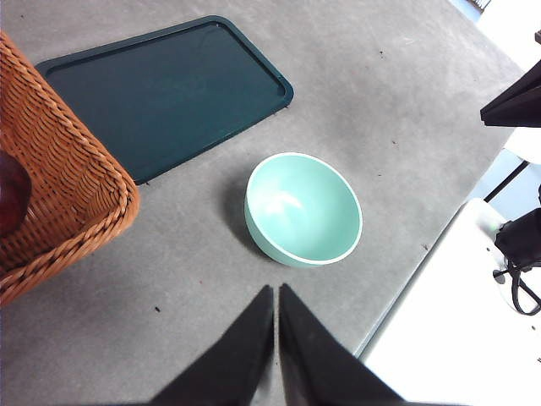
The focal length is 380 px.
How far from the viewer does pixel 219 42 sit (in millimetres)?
509

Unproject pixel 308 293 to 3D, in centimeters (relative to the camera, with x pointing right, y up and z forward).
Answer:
(3.1, -9.0, 38.4)

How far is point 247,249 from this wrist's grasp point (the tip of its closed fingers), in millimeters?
261

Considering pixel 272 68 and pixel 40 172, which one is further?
pixel 272 68

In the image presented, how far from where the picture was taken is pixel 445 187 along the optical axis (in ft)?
1.79

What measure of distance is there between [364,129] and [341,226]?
7.93 inches

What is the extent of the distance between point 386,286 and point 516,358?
18.1cm

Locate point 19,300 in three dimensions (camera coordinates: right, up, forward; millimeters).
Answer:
(-193, -73, 289)

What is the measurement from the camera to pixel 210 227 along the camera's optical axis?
1.243 ft

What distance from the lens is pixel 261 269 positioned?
0.38 meters

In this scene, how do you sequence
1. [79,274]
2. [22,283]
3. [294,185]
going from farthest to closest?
[294,185] > [79,274] > [22,283]

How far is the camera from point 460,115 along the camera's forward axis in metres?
0.66

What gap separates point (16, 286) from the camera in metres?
0.24

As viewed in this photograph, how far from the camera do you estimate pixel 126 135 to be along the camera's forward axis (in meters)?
0.39

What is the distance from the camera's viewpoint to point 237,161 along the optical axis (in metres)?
0.43

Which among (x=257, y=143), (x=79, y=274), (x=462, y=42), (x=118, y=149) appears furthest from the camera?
(x=462, y=42)

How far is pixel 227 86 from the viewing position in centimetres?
47.6

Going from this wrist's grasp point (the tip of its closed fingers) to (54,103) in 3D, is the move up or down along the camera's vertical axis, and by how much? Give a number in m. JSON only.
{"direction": "up", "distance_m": 0.109}

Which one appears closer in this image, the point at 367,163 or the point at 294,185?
the point at 294,185

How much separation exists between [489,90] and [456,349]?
537 mm

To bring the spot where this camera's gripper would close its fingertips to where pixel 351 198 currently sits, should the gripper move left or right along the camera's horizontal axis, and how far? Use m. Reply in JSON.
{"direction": "right", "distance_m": 0.075}

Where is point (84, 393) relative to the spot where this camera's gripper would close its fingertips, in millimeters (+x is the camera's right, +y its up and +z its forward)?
(-139, -107, 153)

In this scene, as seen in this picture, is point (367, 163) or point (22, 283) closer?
point (22, 283)

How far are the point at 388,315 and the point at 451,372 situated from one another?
0.283 ft

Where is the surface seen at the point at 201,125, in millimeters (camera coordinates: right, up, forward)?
(-84, 88, 431)

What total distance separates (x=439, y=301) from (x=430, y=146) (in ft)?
0.80

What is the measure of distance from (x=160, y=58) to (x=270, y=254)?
27.4cm
